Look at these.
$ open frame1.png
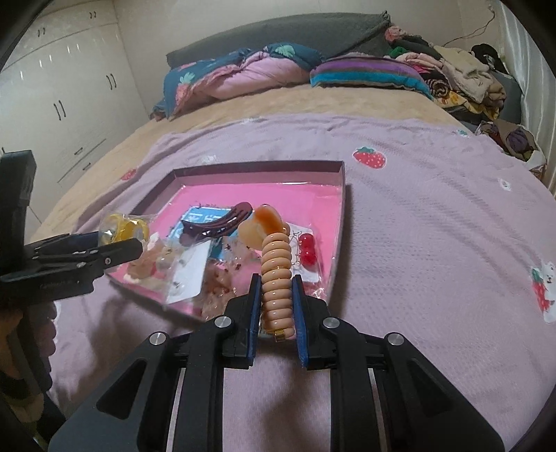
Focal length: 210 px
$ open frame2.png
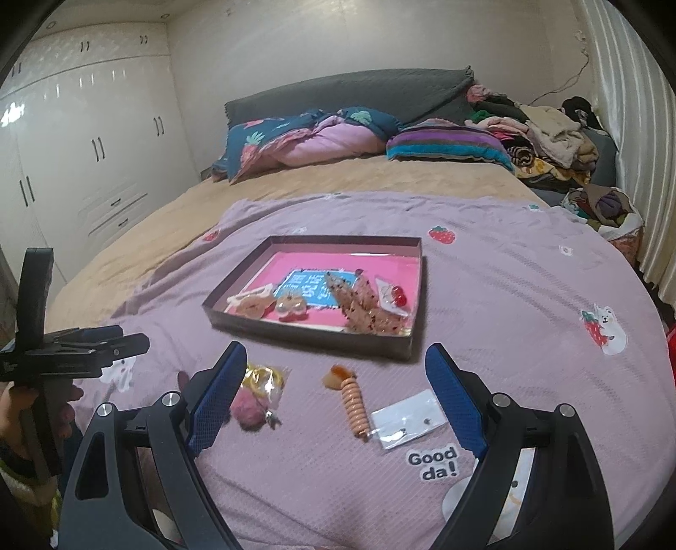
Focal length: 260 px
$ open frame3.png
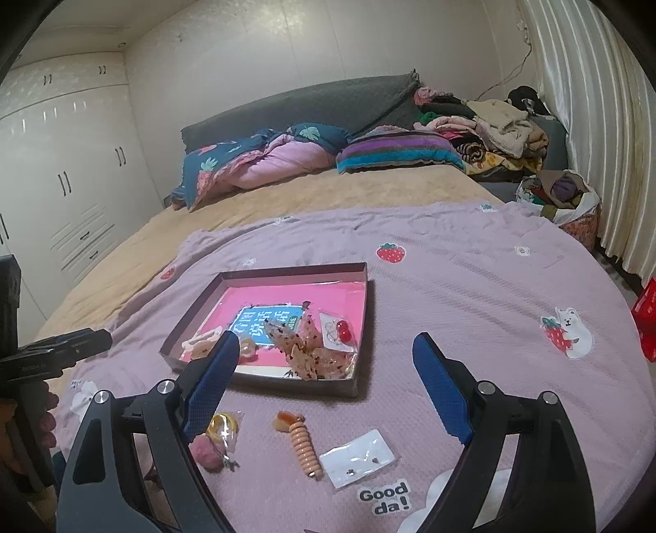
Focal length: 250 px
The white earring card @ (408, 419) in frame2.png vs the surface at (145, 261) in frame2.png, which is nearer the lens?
The white earring card @ (408, 419) in frame2.png.
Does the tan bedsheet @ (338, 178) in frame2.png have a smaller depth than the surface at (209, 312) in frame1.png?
No.
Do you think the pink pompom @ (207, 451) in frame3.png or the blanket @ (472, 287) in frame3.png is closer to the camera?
The pink pompom.
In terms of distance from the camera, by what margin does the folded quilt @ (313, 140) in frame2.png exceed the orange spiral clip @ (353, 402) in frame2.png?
About 1.018m.
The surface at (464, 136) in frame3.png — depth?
About 1.249m.
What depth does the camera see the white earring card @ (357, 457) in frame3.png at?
About 0.190m.
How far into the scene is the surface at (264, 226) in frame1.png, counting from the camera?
About 0.132m.
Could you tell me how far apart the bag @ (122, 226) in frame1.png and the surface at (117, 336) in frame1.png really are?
About 0.131m.
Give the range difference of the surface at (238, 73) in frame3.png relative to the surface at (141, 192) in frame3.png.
About -0.464m.
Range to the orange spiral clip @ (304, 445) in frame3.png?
About 0.208m.
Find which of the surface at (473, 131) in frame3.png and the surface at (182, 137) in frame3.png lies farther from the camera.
The surface at (182, 137) in frame3.png.
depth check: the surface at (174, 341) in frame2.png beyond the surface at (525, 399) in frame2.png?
Yes.
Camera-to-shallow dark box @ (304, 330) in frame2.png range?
About 0.299m.
